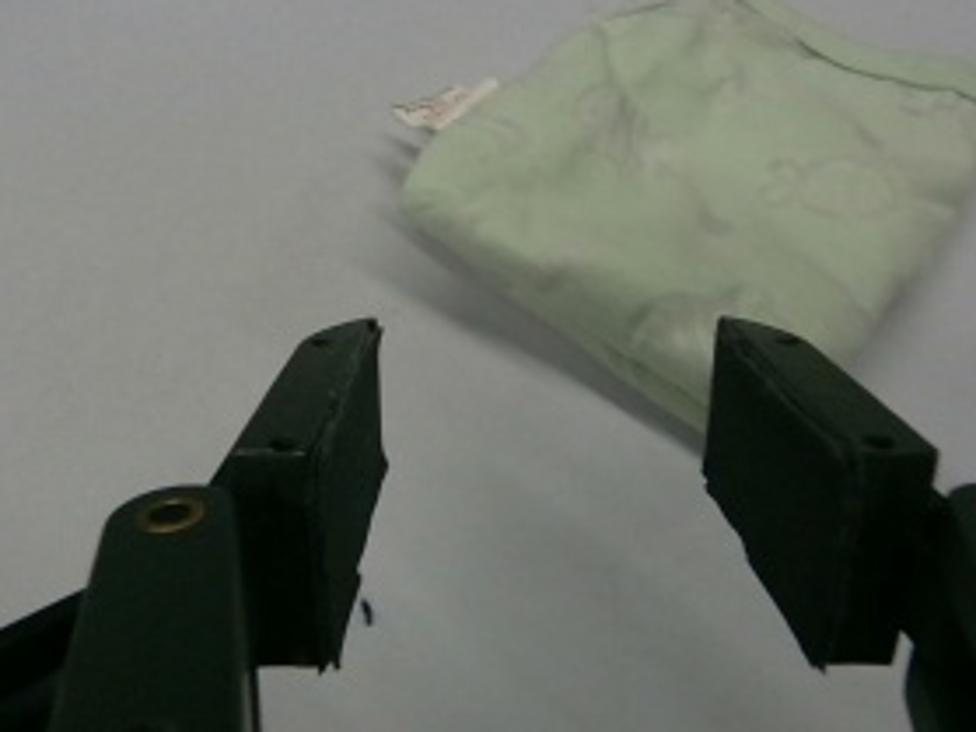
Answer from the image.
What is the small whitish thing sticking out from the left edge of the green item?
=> A fabric tag
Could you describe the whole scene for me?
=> A pale green piece of fabric with a faint printed pattern and a small tag lies on a plain light grey surface. Two dark gripper jaws reach in from the bottom left and bottom right, held open with a gap between them.
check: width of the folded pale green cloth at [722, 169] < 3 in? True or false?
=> False
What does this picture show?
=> An open dark gripper is poised over a light grey surface where a pale green, faintly patterned fabric item is lying.
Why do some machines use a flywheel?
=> A flywheel stores rotational energy and helps keep a machine's speed steady.
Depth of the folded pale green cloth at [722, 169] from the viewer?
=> Relative to the camera, the folded pale green cloth at [722, 169] sits at a depth of 7.1 in.
